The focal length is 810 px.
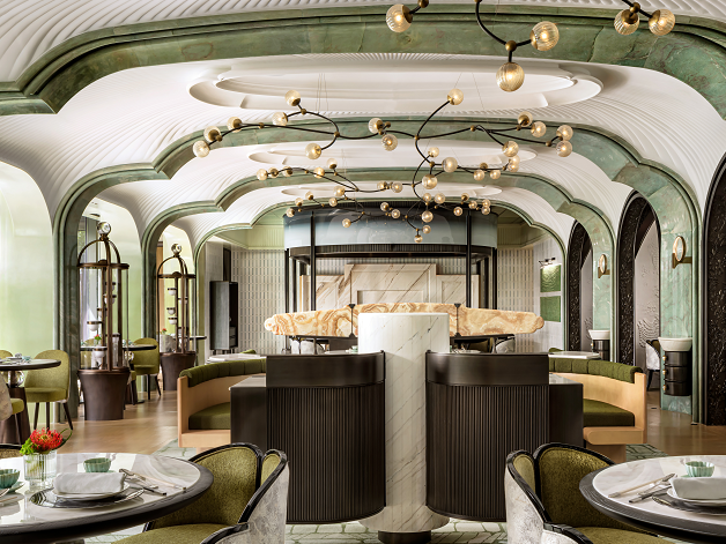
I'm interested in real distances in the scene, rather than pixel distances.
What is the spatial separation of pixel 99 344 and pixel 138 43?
6606mm

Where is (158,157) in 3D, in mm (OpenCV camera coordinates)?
(-2557, -1435, 10343)

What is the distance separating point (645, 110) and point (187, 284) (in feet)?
34.8

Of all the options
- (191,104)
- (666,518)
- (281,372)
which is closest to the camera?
(666,518)

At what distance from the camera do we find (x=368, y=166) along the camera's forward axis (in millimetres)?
13157

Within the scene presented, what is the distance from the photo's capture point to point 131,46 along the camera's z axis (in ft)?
20.8

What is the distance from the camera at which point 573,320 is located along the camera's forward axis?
17.0 m

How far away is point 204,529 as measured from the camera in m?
3.23

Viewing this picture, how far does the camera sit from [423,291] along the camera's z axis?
18.6 m

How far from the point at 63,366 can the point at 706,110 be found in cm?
763

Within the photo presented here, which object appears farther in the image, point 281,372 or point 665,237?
point 665,237

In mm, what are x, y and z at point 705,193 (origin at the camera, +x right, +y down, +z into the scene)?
(4143, -946, 9655)

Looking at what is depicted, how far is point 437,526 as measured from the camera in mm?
4875

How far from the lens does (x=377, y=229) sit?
54.8 feet

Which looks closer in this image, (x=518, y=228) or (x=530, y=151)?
(x=530, y=151)

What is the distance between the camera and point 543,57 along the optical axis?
6.64 meters

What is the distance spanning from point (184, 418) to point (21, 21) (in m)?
3.40

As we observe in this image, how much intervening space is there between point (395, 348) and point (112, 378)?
21.4ft

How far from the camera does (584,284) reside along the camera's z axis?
17.4m

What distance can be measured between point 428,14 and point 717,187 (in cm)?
521

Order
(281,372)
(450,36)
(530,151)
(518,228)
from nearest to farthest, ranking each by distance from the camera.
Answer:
1. (281,372)
2. (450,36)
3. (530,151)
4. (518,228)

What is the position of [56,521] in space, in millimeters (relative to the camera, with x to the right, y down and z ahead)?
(-849, 694, 2267)

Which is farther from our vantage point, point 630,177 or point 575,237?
point 575,237
